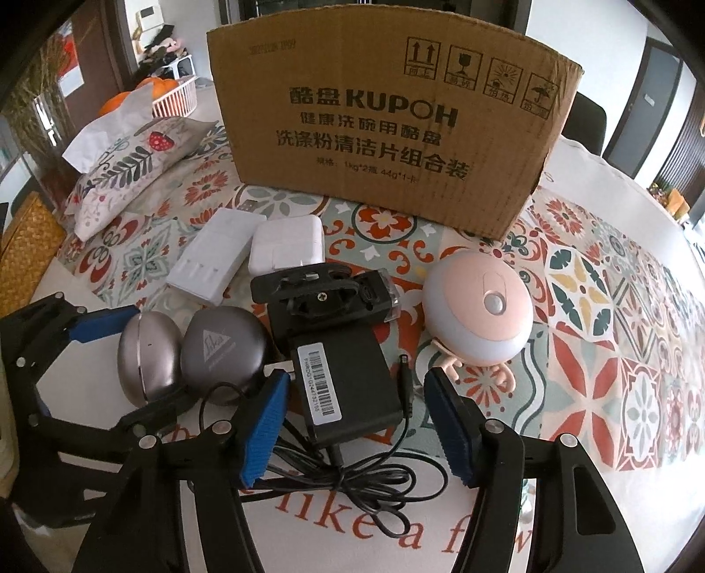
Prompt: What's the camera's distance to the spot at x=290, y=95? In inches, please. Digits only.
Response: 5.1

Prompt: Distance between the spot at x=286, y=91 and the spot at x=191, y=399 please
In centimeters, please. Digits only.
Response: 19.1

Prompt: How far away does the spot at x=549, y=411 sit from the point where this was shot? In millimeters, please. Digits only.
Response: 128

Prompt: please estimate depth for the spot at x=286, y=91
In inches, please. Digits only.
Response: 5.0

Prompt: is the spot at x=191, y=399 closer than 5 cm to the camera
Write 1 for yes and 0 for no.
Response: 0

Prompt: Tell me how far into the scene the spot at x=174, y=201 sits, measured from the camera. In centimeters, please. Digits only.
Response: 21.8

